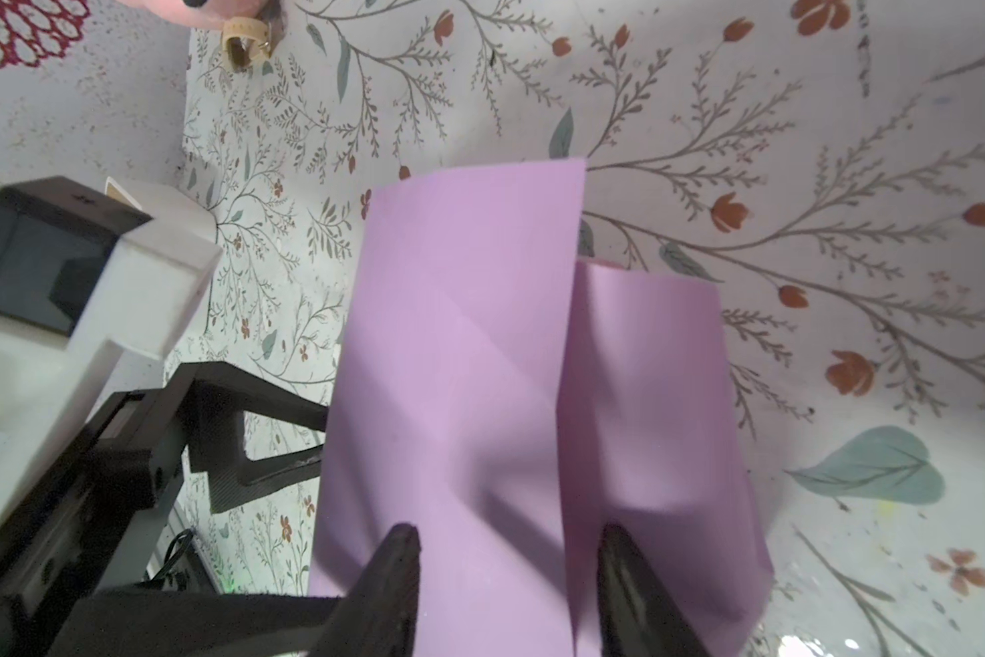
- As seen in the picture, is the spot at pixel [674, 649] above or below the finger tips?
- The spot at pixel [674, 649] appears below the finger tips in the picture.
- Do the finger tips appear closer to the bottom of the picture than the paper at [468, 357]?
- Yes.
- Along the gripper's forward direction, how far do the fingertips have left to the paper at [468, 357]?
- The paper at [468, 357] is 0.023 meters ahead.
